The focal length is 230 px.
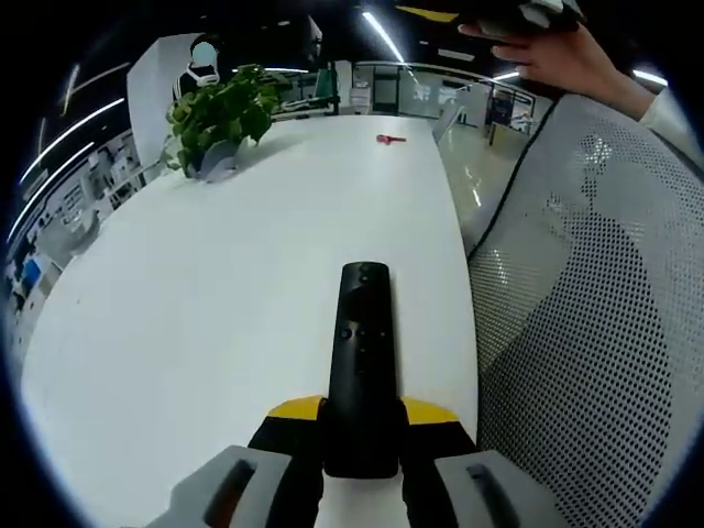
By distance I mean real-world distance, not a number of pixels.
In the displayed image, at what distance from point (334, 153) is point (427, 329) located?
462mm

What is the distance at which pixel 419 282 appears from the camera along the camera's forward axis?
0.631 ft

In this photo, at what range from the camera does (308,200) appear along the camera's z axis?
29.8 centimetres

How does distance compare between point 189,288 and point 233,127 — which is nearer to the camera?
point 189,288

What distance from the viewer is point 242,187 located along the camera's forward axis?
1.168 feet

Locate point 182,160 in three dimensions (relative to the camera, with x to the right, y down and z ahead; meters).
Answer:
(-0.461, -0.309, 0.390)

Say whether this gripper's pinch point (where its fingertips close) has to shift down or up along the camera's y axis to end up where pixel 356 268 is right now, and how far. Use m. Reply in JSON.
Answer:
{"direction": "up", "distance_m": 0.059}

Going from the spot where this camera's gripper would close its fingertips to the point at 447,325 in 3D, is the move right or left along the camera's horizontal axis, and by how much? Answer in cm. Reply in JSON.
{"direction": "right", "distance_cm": 6.4}

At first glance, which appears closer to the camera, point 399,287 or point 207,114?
point 399,287

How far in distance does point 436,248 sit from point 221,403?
228 millimetres

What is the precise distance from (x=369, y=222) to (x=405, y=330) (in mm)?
141

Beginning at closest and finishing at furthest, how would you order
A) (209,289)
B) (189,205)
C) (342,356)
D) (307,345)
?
(342,356) < (307,345) < (209,289) < (189,205)

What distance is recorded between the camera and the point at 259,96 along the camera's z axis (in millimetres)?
471

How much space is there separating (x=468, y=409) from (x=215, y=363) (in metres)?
0.175

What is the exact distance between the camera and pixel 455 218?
0.267 m

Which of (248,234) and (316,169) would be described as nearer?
(248,234)

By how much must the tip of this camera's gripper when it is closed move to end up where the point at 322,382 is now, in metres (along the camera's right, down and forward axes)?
(-0.023, 0.012, 0.009)

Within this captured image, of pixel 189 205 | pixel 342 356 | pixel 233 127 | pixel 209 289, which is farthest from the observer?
pixel 233 127

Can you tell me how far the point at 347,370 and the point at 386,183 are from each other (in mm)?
304

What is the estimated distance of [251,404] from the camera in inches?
4.74

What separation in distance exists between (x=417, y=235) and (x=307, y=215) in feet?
0.440

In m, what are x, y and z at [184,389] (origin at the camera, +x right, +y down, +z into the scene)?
(-0.132, 0.079, 0.119)

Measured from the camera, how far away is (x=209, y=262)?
215 mm

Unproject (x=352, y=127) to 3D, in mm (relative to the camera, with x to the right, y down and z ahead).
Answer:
(-46, -606, 761)

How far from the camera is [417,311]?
0.561ft

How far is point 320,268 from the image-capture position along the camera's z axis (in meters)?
0.204

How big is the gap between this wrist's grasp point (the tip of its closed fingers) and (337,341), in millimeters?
22
